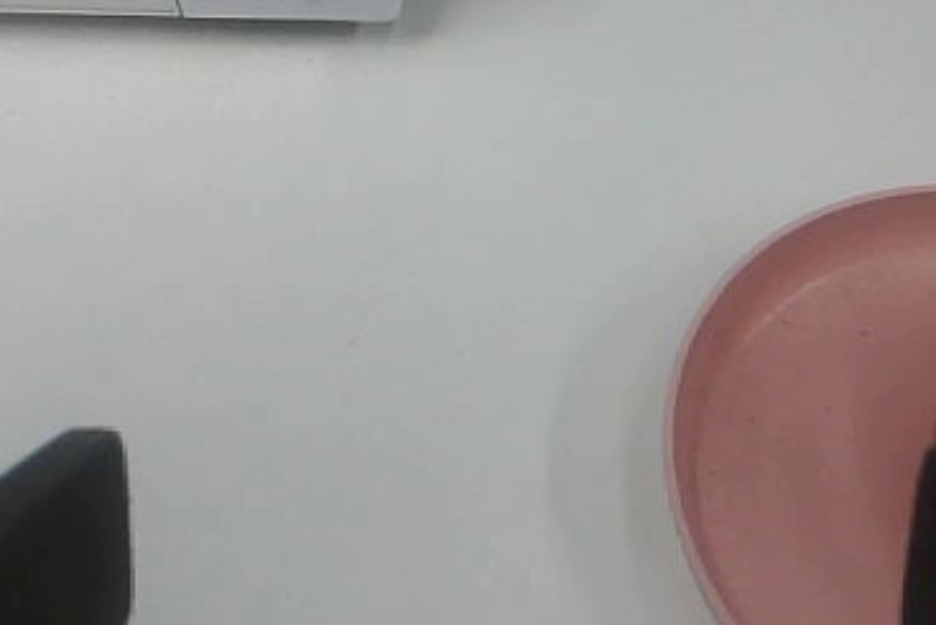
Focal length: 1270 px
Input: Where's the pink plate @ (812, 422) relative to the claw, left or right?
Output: Right.
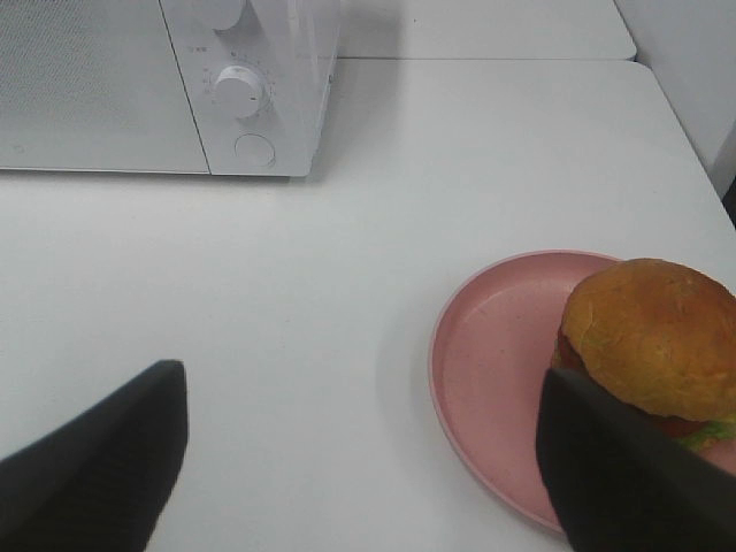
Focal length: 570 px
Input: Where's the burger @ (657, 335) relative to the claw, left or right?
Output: Right.
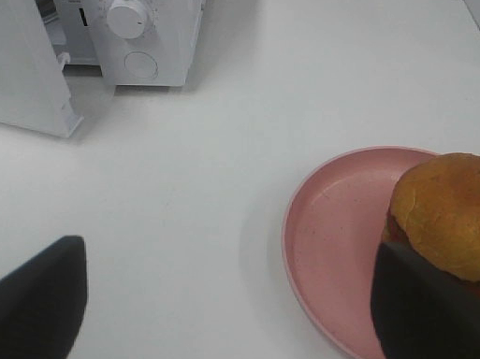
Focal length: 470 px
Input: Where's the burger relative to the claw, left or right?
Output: Right.
